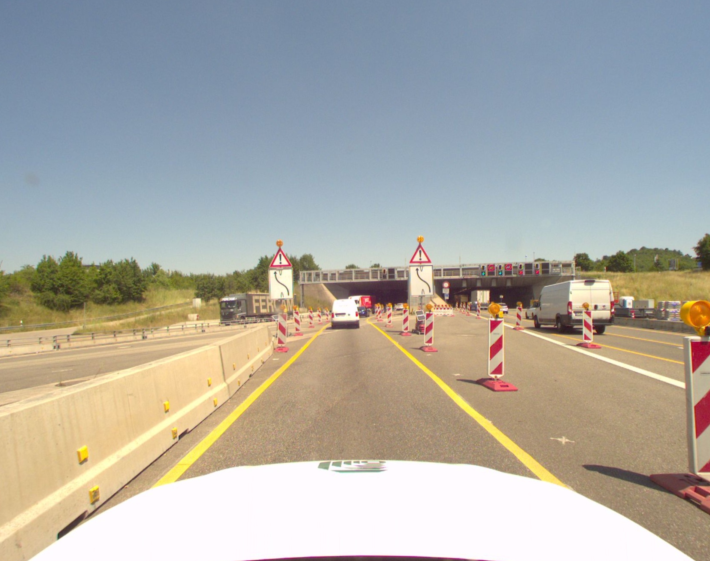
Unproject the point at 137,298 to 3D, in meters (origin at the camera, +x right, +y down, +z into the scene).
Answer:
(-39.05, 3.27, 73.81)

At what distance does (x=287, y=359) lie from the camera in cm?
1171

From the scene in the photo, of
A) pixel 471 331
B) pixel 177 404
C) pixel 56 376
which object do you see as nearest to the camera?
pixel 177 404

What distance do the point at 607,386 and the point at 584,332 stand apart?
7.33 meters

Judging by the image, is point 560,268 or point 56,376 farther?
point 560,268

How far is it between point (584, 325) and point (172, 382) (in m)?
14.0

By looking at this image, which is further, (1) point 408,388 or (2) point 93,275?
(2) point 93,275

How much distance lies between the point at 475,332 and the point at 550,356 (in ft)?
31.3

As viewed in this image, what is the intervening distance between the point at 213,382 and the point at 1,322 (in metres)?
56.1

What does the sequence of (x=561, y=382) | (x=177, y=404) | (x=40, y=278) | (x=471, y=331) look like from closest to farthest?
(x=177, y=404)
(x=561, y=382)
(x=471, y=331)
(x=40, y=278)

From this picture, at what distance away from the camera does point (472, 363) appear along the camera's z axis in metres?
10.7

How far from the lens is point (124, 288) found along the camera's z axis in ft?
232

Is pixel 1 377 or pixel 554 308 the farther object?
pixel 554 308

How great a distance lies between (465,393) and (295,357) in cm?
622

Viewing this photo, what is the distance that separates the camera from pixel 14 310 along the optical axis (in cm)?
4990

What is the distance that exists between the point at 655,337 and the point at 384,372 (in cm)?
1556

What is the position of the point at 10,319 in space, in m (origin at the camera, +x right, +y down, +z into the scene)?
(-40.86, 4.55, 48.30)

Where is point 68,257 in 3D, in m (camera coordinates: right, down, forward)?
(-42.59, -3.30, 61.07)

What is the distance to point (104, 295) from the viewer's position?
211 feet

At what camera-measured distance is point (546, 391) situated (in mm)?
7289

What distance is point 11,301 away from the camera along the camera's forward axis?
51.8 m

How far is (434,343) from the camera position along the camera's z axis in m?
16.3

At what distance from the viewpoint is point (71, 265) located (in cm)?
5937
